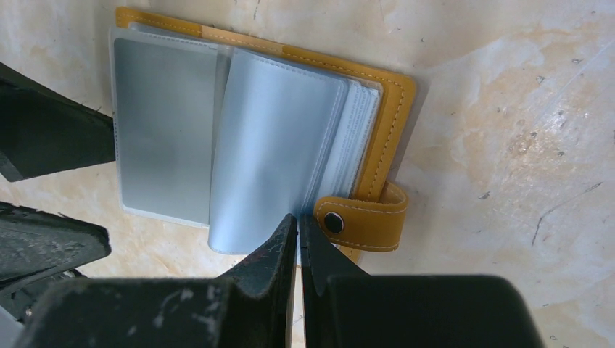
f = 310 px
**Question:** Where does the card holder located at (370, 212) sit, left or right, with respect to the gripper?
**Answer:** right

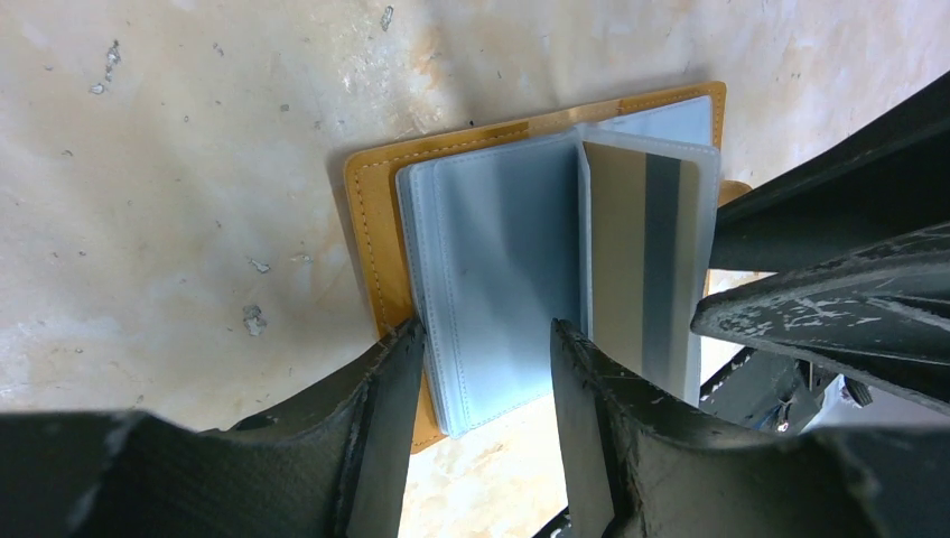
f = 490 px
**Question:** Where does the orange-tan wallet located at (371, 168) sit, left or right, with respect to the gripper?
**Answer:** left

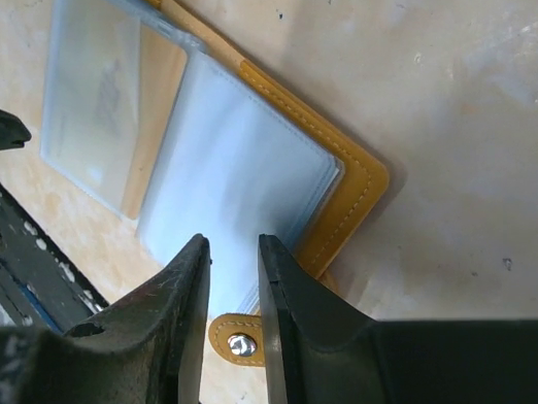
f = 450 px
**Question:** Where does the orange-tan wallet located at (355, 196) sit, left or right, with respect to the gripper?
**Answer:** right

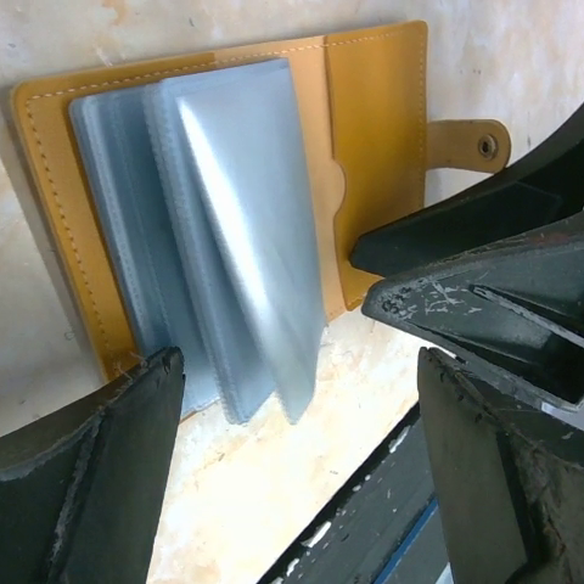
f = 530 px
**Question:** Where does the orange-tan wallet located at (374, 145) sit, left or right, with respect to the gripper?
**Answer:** right

